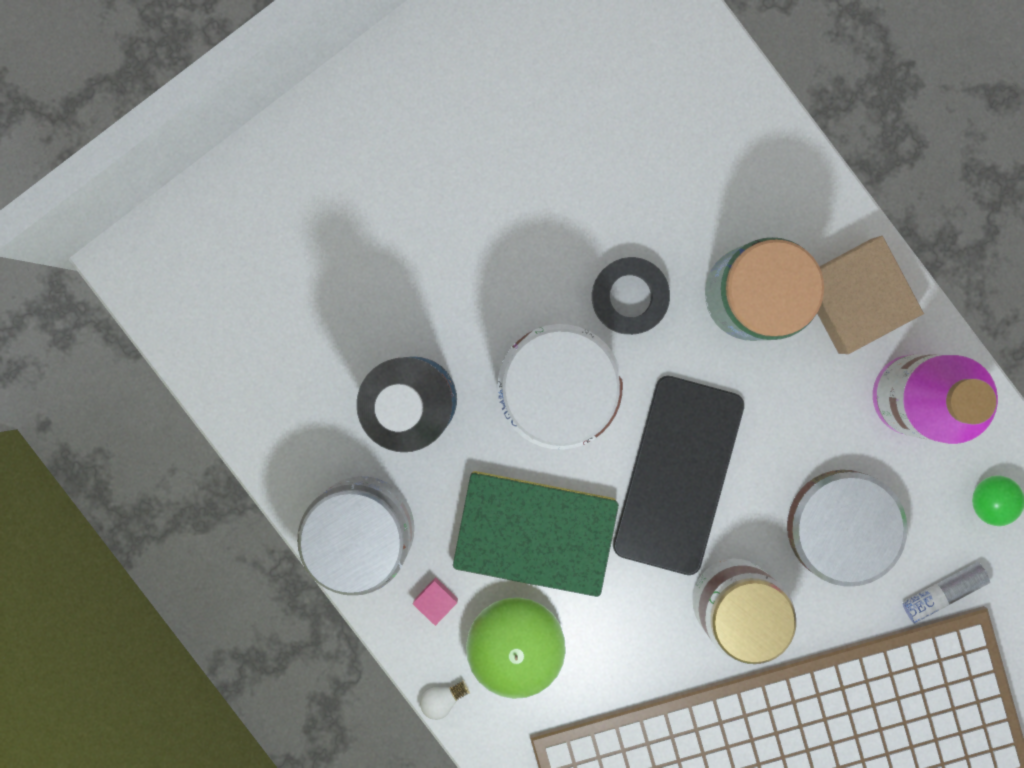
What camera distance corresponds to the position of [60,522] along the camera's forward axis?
1892 millimetres

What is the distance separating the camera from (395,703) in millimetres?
1996

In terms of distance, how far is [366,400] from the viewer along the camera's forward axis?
3.672ft

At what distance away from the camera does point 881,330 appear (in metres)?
1.234

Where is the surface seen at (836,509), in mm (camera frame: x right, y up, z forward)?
(239, -93, 1241)

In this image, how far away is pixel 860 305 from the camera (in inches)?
48.55

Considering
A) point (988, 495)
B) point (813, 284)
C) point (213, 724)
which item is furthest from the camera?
point (213, 724)

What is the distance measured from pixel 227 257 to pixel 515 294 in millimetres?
219

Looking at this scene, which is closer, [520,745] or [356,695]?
[520,745]

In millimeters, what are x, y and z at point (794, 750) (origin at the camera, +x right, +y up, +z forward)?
(212, -275, 1263)

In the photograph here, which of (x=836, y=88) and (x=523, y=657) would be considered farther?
(x=836, y=88)

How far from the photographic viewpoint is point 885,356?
1274 millimetres

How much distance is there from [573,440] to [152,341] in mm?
347

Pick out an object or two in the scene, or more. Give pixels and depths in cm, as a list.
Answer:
- jar [764,290]: 115.3 cm
- box [865,296]: 123.3 cm

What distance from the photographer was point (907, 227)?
1988 millimetres

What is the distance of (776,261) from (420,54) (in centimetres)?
32.1

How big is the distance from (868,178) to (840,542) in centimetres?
84.6

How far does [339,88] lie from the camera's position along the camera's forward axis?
49.93 inches
